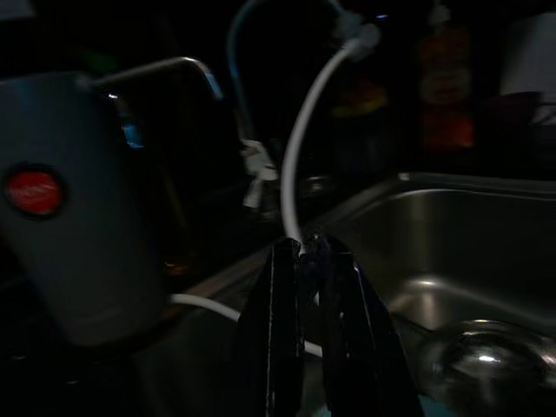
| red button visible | 1 |
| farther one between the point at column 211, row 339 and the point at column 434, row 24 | the point at column 434, row 24 |
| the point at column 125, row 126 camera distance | 39.2 cm |
